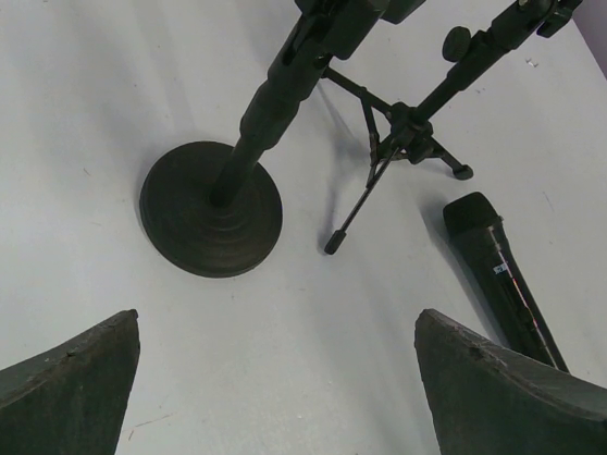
[INFO] camera range to the black microphone at (x=472, y=218): 16.3 inches
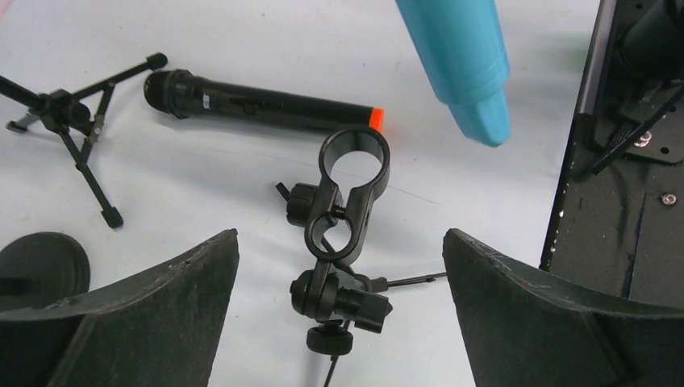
[INFO] camera range to the black microphone at (x=186, y=96): 13.3 inches
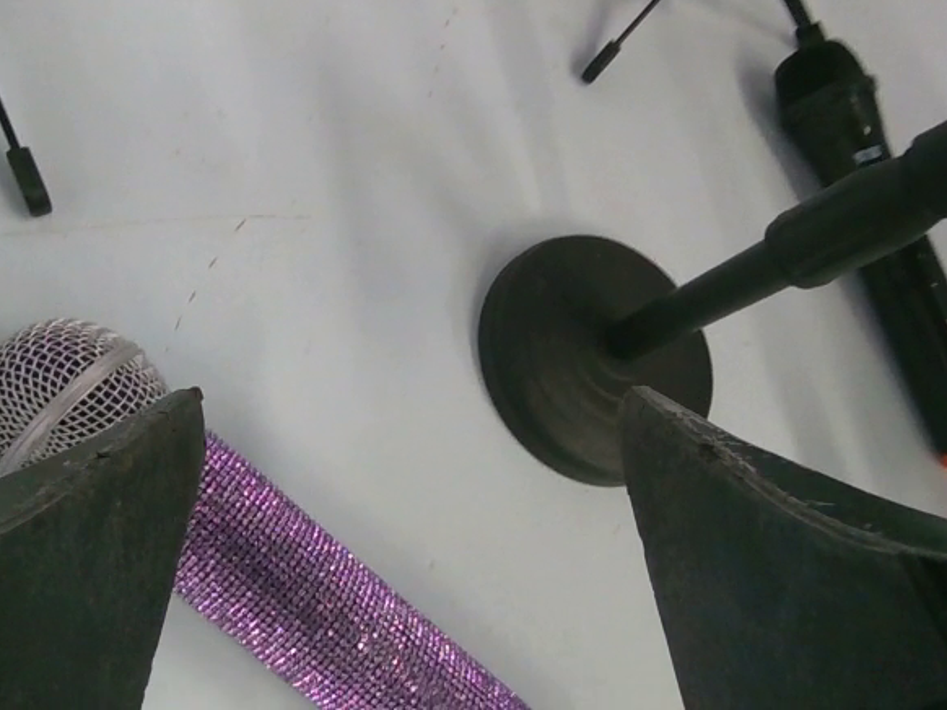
[INFO] camera range to the round-based stand at (x=573, y=285): 11.6 inches
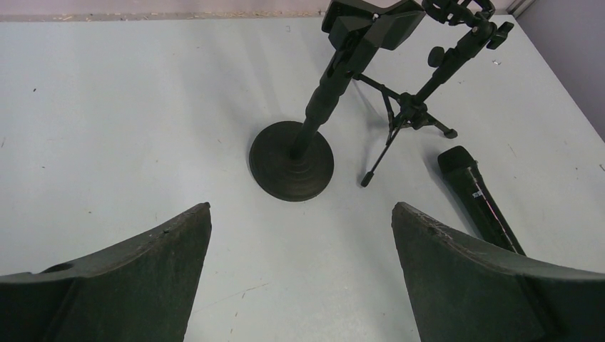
[INFO] camera range to the black microphone at (x=463, y=177): 16.6 inches
